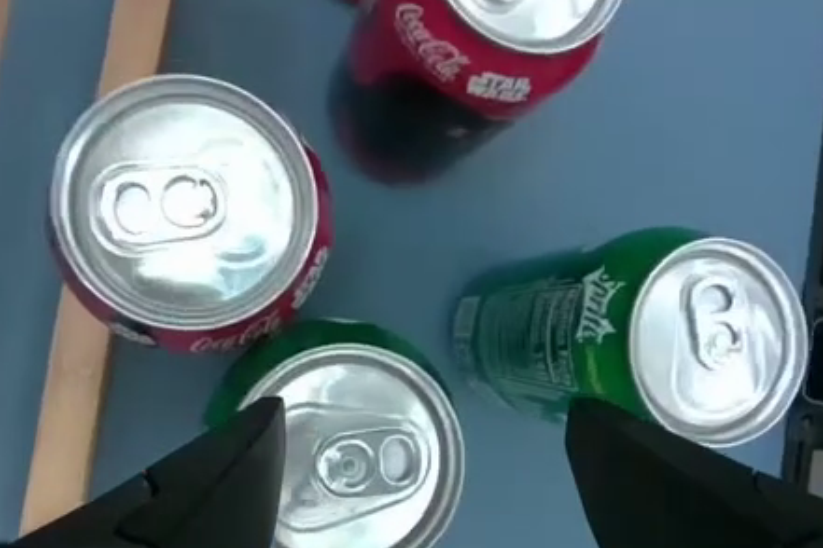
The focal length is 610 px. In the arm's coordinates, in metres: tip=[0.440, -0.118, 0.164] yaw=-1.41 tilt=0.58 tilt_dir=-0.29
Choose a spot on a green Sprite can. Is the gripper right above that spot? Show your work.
Green Sprite can: pixel (650, 323)
Spot straight below the gripper: (385, 424)
Error right in the image ≈ 0.067 m
Error up in the image ≈ 0.025 m
Image right, in the arm's axes = (cos(yaw), sin(yaw)) = (cos(-1.41), sin(-1.41)) = (0.160, -0.987)
Image up, in the arm's axes = (-sin(yaw), cos(yaw)) = (0.987, 0.160)
Move = error right * image right + error up * image up = 0.067 * (0.160, -0.987) + 0.025 * (0.987, 0.160) = (0.035, -0.062) m
Target = tip + move = (0.440, -0.118) + (0.035, -0.062) = (0.475, -0.180) m
Distance to move = sqrt(0.035^2 + (-0.062)^2) = 0.071 m
Lined up (within 0.02 m)? 0.071 >= 0.02, so no
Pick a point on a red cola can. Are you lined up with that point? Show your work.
Red cola can: pixel (471, 45)
Spot straight below the gripper: (385, 424)
Error right in the image ≈ 0.020 m
Error up in the image ≈ 0.091 m
Image right, in the arm's axes = (cos(yaw), sin(yaw)) = (cos(-1.41), sin(-1.41)) = (0.160, -0.987)
Image up, in the arm's axes = (-sin(yaw), cos(yaw)) = (0.987, 0.160)
Move = error right * image right + error up * image up = 0.020 * (0.160, -0.987) + 0.091 * (0.987, 0.160) = (0.093, -0.005) m
Target = tip + move = (0.440, -0.118) + (0.093, -0.005) = (0.533, -0.123) m
Distance to move = sqrt(0.093^2 + (-0.005)^2) = 0.093 m
Lined up (within 0.02 m)? 0.093 >= 0.02, so no
